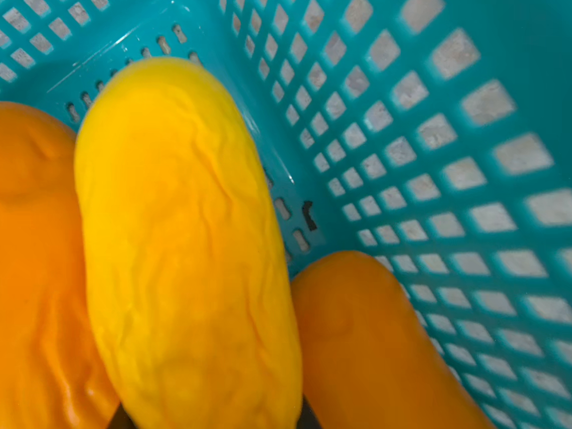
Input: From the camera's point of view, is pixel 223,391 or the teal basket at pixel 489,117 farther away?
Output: The teal basket at pixel 489,117.
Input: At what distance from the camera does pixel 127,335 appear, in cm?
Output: Around 6.4 centimeters.
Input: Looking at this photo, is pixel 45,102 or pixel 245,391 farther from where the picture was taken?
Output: Pixel 45,102.
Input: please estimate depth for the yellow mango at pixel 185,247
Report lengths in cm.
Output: Around 6.9 centimeters.
